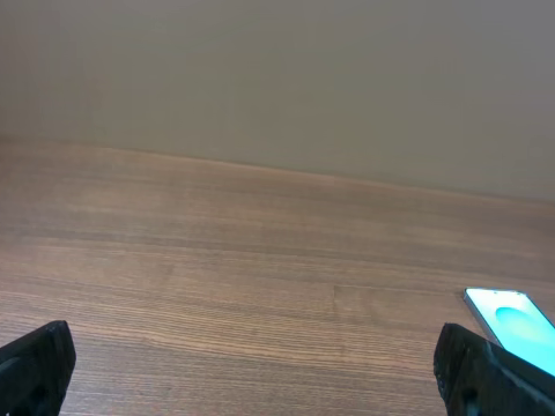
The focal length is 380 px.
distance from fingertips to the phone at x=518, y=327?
14.1 inches
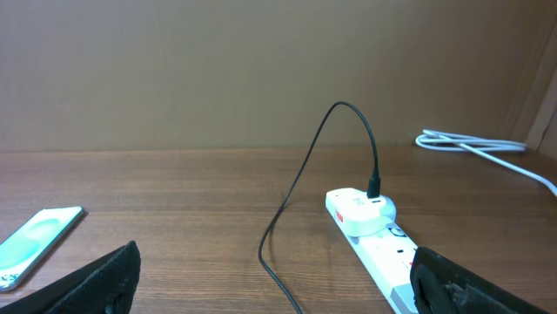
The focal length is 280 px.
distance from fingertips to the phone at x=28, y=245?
16.6 inches
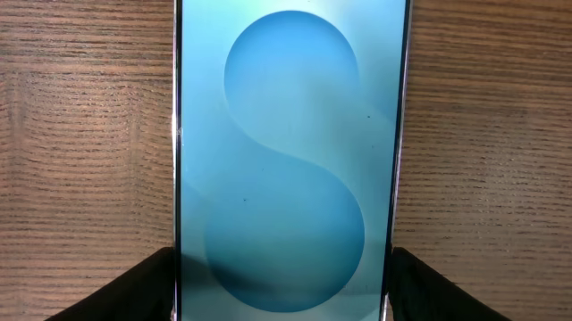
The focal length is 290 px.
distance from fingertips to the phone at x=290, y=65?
2.5 inches
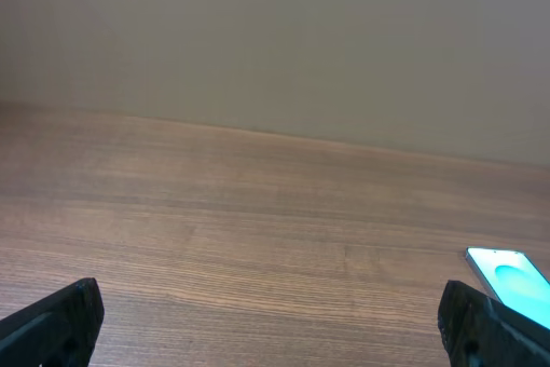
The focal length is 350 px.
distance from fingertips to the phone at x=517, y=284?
14.1 inches
